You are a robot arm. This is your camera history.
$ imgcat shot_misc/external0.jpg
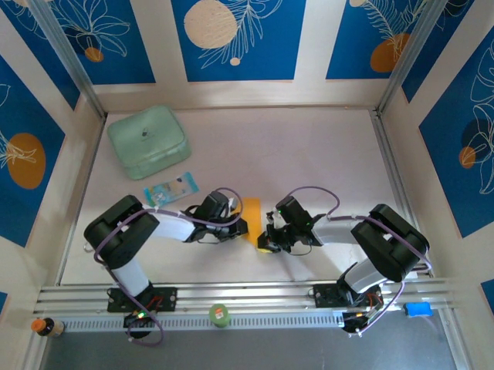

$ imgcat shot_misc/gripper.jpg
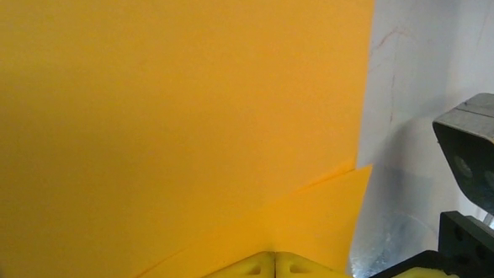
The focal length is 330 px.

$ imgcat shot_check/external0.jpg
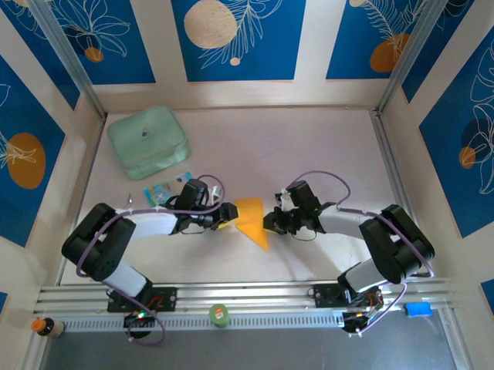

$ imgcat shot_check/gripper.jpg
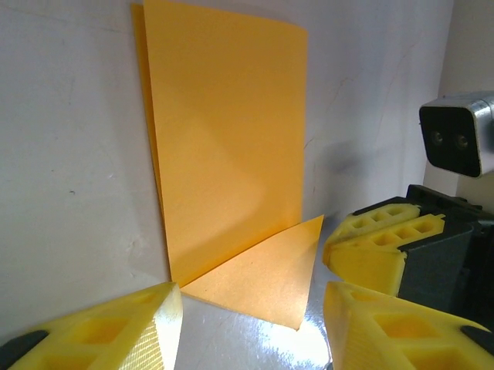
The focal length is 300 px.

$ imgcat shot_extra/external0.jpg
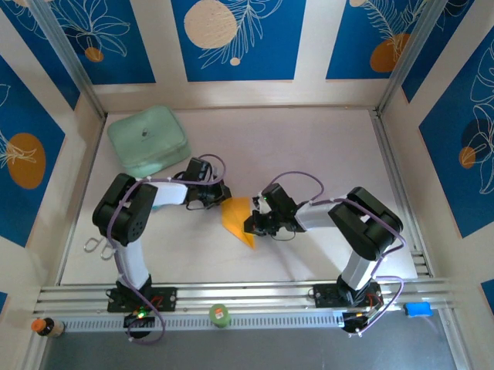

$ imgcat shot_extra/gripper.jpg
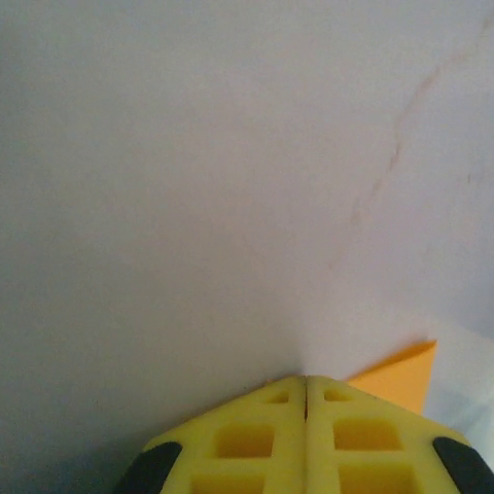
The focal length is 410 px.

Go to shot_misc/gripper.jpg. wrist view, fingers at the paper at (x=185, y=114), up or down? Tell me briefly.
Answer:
Up, in the camera frame.
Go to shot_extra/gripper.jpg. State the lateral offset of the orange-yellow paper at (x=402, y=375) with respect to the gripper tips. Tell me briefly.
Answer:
Should be 30 mm to the right.
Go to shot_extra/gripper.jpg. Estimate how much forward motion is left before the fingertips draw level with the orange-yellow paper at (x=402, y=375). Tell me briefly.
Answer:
That'd be 26 mm.
